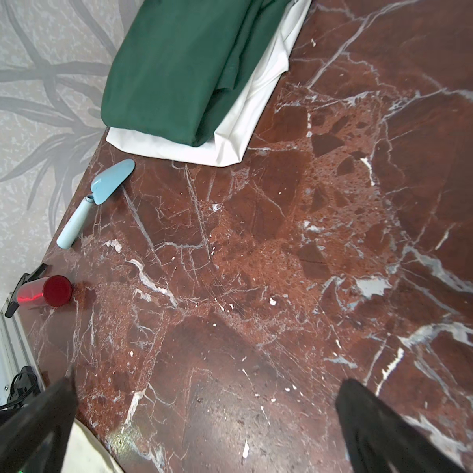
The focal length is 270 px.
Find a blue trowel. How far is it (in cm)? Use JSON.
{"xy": [108, 179], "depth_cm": 44.5}
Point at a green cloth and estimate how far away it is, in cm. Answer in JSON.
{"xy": [193, 48], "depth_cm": 31.6}
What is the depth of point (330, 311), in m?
0.21
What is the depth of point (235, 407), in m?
0.23
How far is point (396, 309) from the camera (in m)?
0.19
